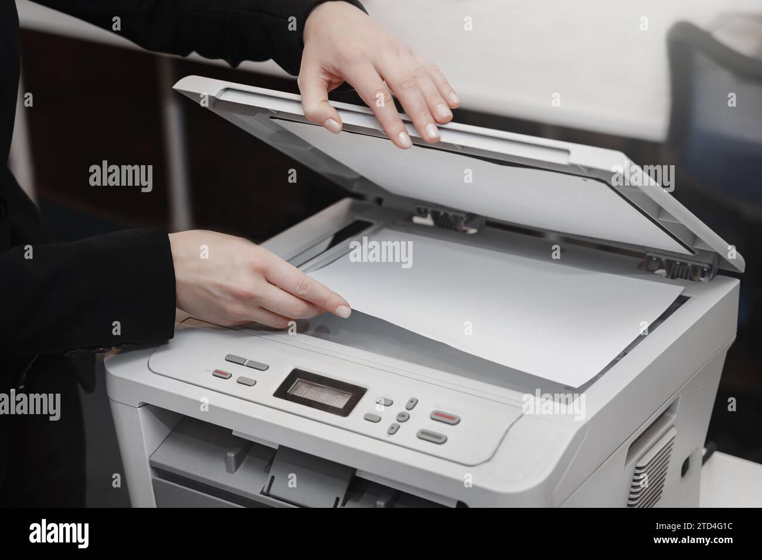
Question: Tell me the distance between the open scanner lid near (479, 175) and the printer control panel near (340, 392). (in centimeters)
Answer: About 18.7 centimeters apart.

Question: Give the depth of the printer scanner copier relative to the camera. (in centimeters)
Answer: Its depth is about 82.1 centimeters.

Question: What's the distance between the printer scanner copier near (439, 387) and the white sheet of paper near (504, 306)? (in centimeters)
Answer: I'd say 10.9 centimeters.

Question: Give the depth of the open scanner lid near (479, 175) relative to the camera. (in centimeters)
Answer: I'd say 87.4 centimeters.

